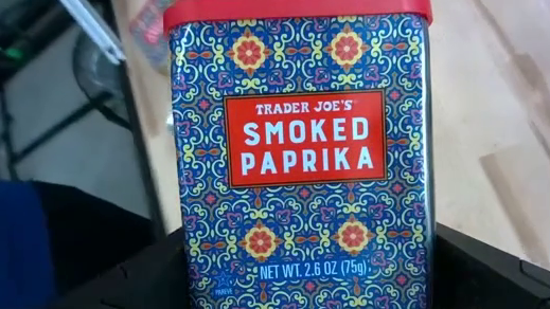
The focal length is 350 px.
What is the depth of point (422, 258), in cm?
8.2
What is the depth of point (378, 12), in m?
0.08
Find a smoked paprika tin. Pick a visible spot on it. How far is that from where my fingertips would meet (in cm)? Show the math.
Where the fingertips would meet: pixel (317, 238), depth: about 10.9 cm
Smoked paprika tin: pixel (301, 67), depth: about 7.7 cm
Ahead = object depth - fingertip depth = 7.7 - 10.9 = -3.2 cm
Right of the fingertips: about -0.7 cm
Down from the fingertips: about -4.4 cm
Distance = sqrt(ahead^2 + right^2 + down^2) = sqrt((-3.2)^2 + (-0.7)^2 + (-4.4)^2) = 5.5 cm
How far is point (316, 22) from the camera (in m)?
0.08
